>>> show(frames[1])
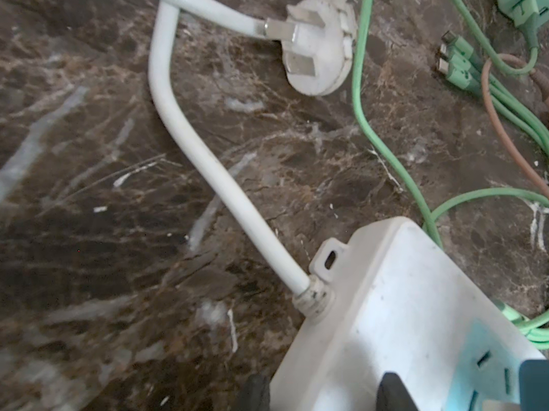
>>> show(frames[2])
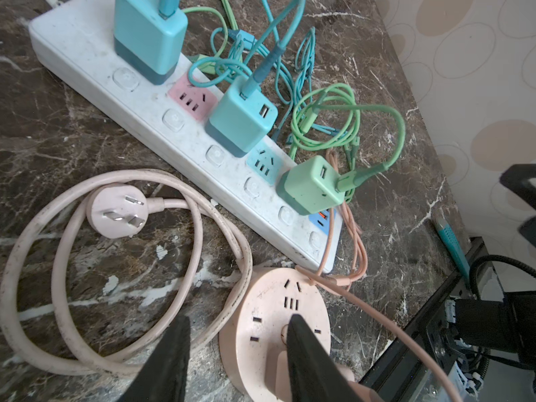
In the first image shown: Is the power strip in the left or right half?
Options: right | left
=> right
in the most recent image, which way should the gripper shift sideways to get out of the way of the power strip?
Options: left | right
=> right
